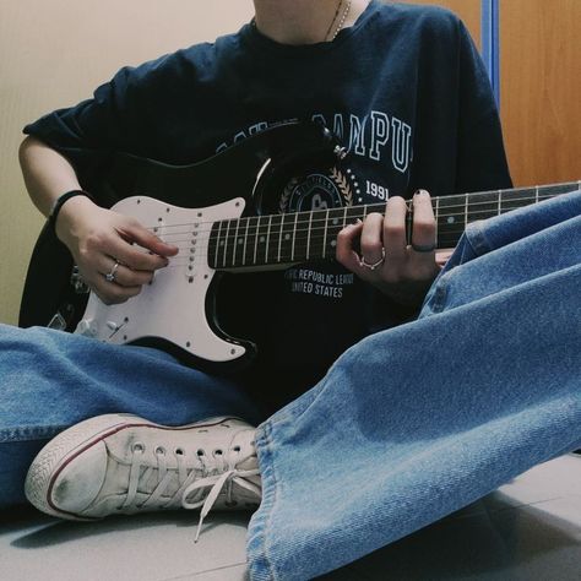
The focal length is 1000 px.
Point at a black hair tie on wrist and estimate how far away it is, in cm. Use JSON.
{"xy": [61, 202], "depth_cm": 127.7}
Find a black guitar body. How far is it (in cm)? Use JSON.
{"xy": [178, 189], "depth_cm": 125.3}
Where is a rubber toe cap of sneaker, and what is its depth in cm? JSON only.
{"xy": [80, 481], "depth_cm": 89.1}
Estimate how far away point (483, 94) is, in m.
1.191
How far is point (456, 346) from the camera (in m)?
0.807
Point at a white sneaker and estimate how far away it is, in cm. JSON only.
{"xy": [145, 468], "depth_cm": 93.5}
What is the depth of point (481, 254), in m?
0.846
